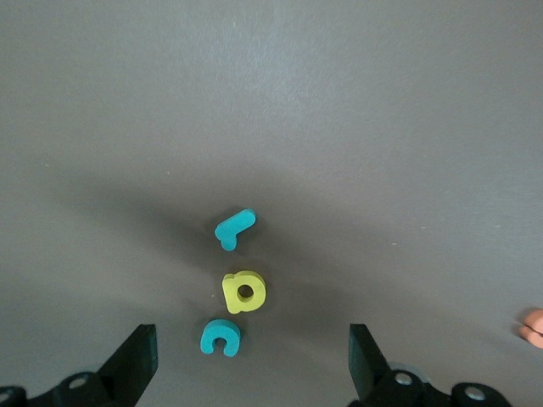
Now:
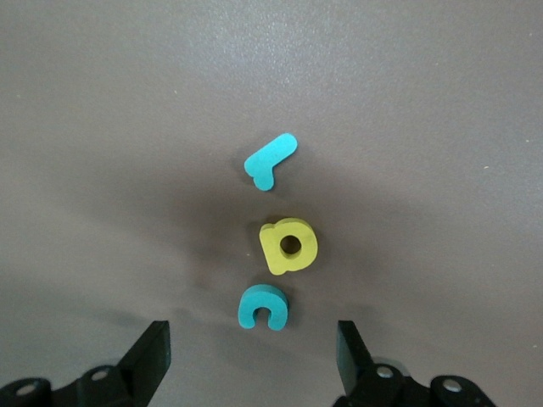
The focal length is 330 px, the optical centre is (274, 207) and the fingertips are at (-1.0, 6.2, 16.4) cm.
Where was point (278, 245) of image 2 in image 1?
[236, 291]
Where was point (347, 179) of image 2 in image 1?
[292, 245]
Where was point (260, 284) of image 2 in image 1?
[220, 319]
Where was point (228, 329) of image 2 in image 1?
[192, 353]
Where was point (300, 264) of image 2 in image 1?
[252, 307]
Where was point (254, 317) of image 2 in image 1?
[213, 345]
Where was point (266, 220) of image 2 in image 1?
[229, 270]
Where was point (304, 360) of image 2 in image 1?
[250, 381]
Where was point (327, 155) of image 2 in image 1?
[278, 227]
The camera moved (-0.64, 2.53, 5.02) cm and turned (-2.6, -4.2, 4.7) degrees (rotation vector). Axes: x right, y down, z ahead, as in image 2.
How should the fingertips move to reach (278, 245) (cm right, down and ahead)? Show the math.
Same point in image 1: (236, 291)
Lens distortion: small
Corrected for the turn = (236, 291) rotated by (2.6, 4.2, -4.7) degrees = (267, 277)
Disparity in y = 277 - 245 = 32 px
Pixels from centre = 277 - 207 = 70 px
Depth = (focal length * move down - pixels from centre * move ahead) / disparity = (330 * 2.53 - 70 * 5.02) / 32 = (834.9 - 351.4) / 32 = 483.5 / 32 = 15.1 cm
Right of the camera = (x - centre x) * depth / focal length = (278 - 274) * 15.1 / 330 = 0.2 cm
Down from the camera = (y - centre y) * depth / focal length = (245 - 207) * 15.1 / 330 = 1.7 cm
From the fingertips = (right, down, depth) - fingertips = (0.2, 1.7, 15.1) - (-1.0, 6.2, 16.4) = (1.2, -4.5, -1.3) cm
Between the fingers? no
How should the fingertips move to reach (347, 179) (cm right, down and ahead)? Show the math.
Same point in image 1: (292, 245)
Lens distortion: small
Corrected for the turn = (292, 245) rotated by (2.6, 4.2, -4.7) degrees = (319, 228)
Disparity in y = 228 - 179 = 49 px
Pixels from centre = 228 - 207 = 21 px
Depth = (focal length * move down - pixels from centre * move ahead) / disparity = (330 * 2.53 - 21 * 5.02) / 49 = (834.9 - 105.42) / 49 = 729.48 / 49 = 14.9 cm
Right of the camera = (x - centre x) * depth / focal length = (347 - 274) * 14.9 / 330 = 3.3 cm
Down from the camera = (y - centre y) * depth / focal length = (179 - 207) * 14.9 / 330 = -1.3 cm
From the fingertips = (right, down, depth) - fingertips = (3.3, -1.3, 14.9) - (-1.0, 6.2, 16.4) = (4.3, -7.5, -1.5) cm
Between the fingers? no
